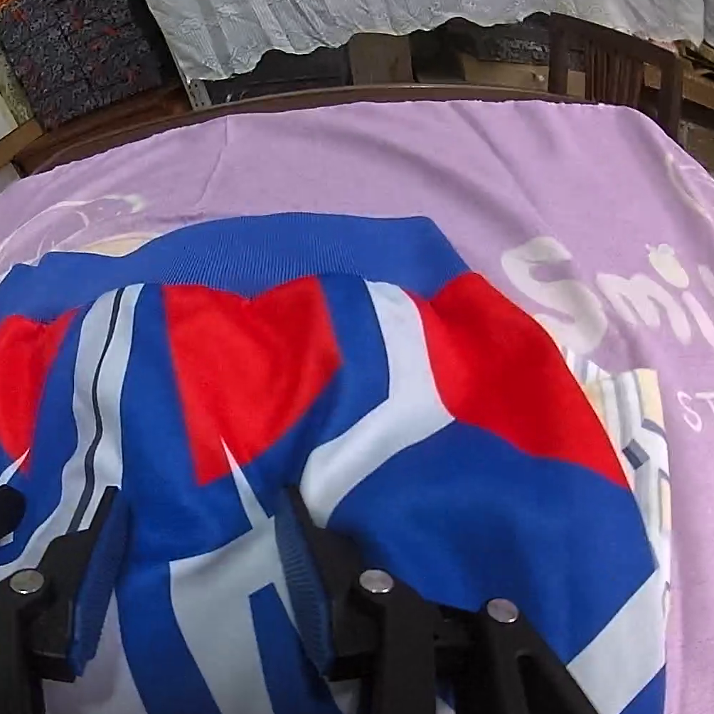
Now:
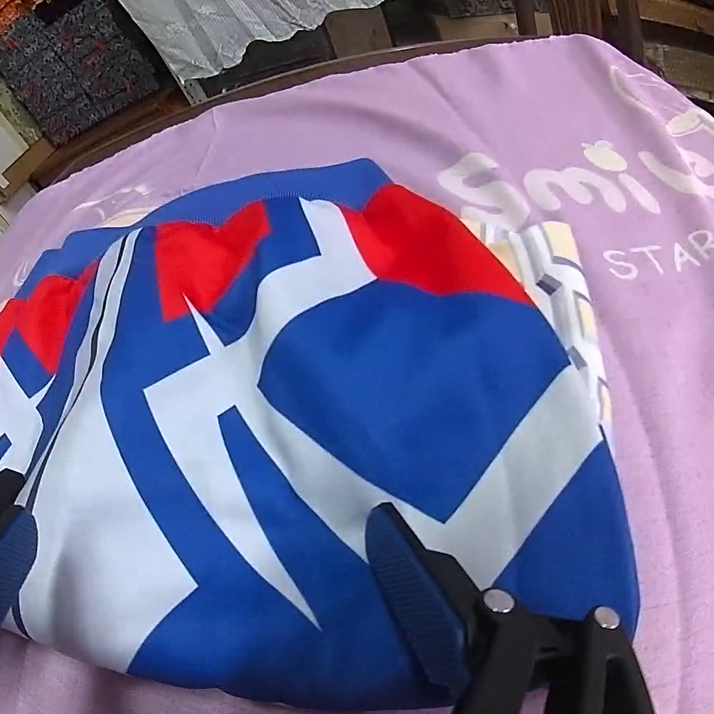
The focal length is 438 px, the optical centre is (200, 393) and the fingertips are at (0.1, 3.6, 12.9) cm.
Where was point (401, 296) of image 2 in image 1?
[487, 454]
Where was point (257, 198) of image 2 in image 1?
[306, 267]
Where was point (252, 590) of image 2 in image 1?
out of view
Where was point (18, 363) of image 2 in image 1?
out of view
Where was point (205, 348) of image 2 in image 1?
[245, 519]
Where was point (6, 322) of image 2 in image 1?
out of view
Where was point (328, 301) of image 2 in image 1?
[401, 454]
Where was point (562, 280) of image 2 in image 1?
[649, 452]
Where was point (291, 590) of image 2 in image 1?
out of view
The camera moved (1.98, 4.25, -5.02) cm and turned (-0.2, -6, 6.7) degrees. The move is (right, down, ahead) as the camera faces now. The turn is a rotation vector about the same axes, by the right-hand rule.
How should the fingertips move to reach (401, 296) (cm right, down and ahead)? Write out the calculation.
In image 1: (487, 454)
Lens distortion: too large to triangulate
Estimated depth: about 13.6 cm
Right of the camera: about 6.9 cm
Down from the camera: about -3.3 cm
From the fingertips = (right, down, depth) - fingertips = (6.9, -3.3, 13.6) - (0.1, 3.6, 12.9) = (6.8, -6.9, 0.7) cm
Between the fingers? no
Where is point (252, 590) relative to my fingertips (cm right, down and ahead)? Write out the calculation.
In image 1: out of view, so can't triangulate
Estimated depth: about 11.5 cm
Right of the camera: about 1.5 cm
Down from the camera: about 5.6 cm
From the fingertips = (right, down, depth) - fingertips = (1.5, 5.6, 11.5) - (0.1, 3.6, 12.9) = (1.4, 2.0, -1.4) cm
Between the fingers? maybe
